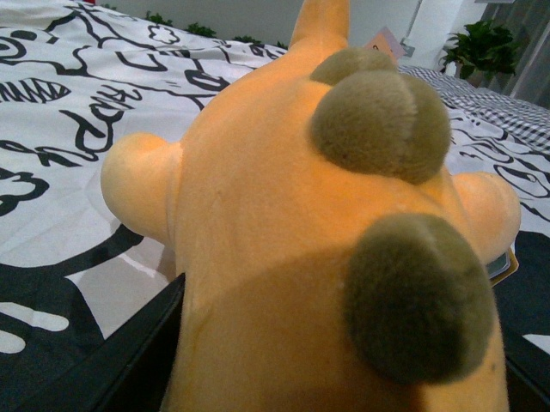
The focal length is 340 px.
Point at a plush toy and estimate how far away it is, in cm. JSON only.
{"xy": [292, 258], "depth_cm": 6.3}
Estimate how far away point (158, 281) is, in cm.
17.1
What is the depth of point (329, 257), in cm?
6.1
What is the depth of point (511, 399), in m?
0.07
